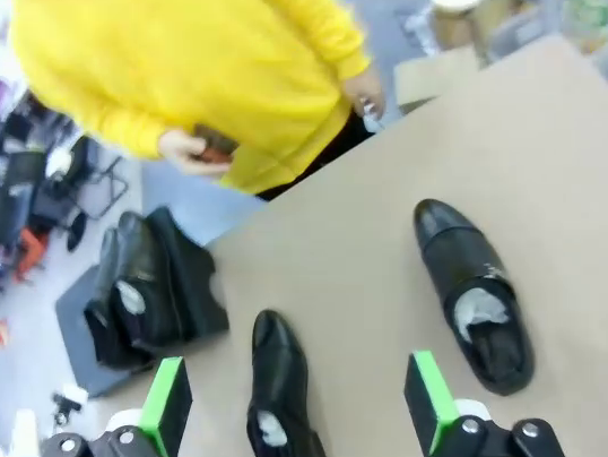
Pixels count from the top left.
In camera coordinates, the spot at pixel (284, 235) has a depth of 0.69 metres.
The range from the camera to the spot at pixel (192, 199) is 2.38 metres.
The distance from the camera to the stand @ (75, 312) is 0.81 metres.
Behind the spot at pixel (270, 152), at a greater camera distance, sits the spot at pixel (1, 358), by 2.65 metres.
